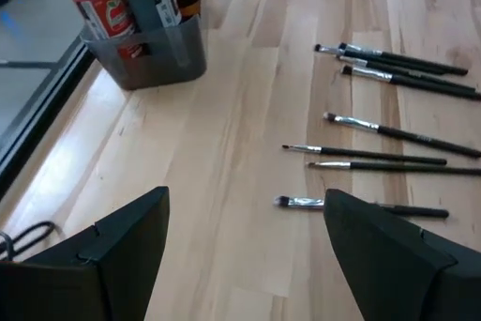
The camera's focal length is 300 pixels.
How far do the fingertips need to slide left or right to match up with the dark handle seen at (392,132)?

right by 153 millimeters

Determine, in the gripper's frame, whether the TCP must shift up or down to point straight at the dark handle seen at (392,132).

down

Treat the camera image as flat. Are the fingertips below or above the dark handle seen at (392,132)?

below

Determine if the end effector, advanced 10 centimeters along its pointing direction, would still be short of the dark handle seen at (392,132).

yes

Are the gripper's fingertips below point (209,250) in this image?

no

